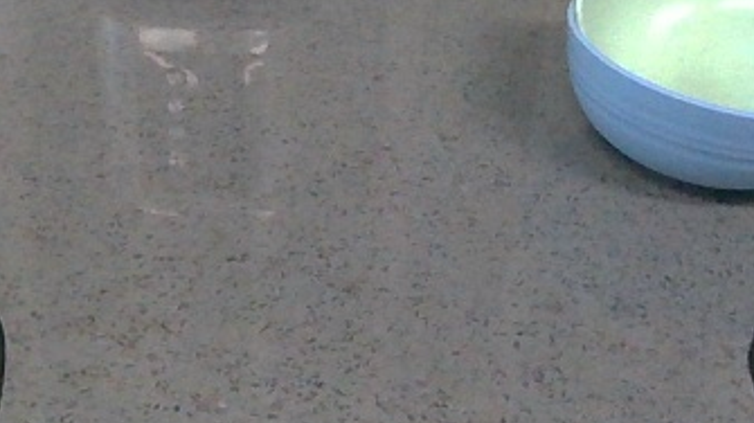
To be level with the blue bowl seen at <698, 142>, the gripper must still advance 0.223 meters.
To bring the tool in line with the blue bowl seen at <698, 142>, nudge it right.
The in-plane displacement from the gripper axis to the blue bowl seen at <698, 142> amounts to 0.153 meters to the right and 0.106 meters down.
